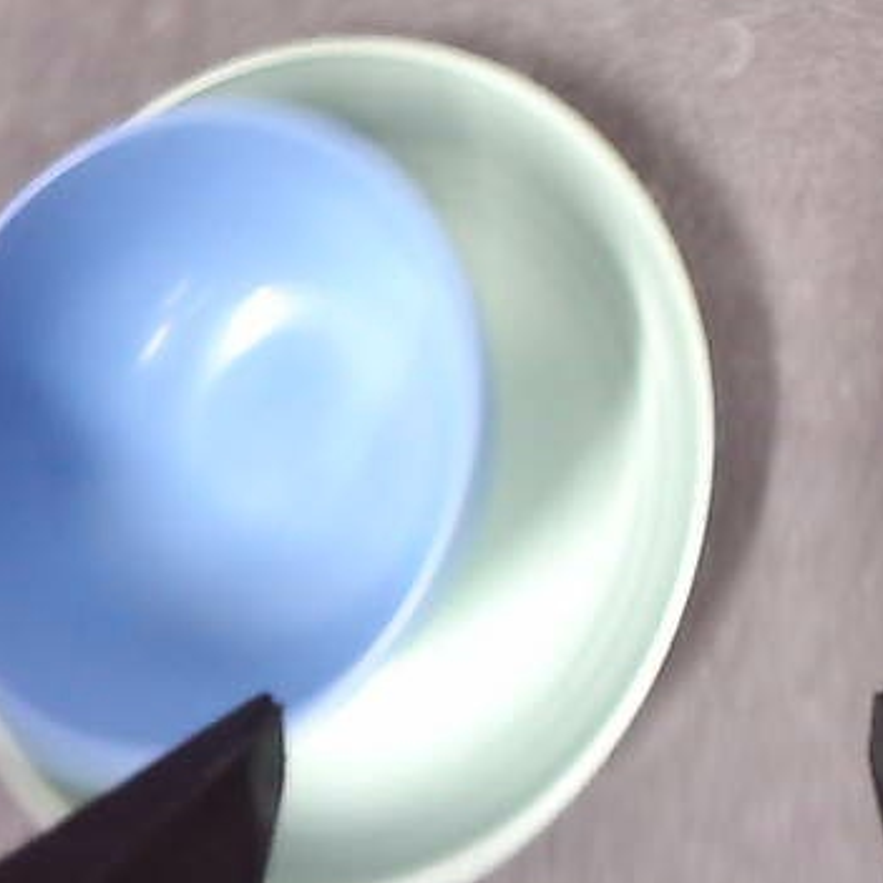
Along the viewing direction, how far away is the bowl seen at [189, 423] in cm? Digits only. 30.3
How far is the plate seen at [594, 486] in front of your fingers, counting only the direction they point in cm? Digits only. 14.1
Gripper needs to go left or right to reach the bowl seen at [189, 423]? left
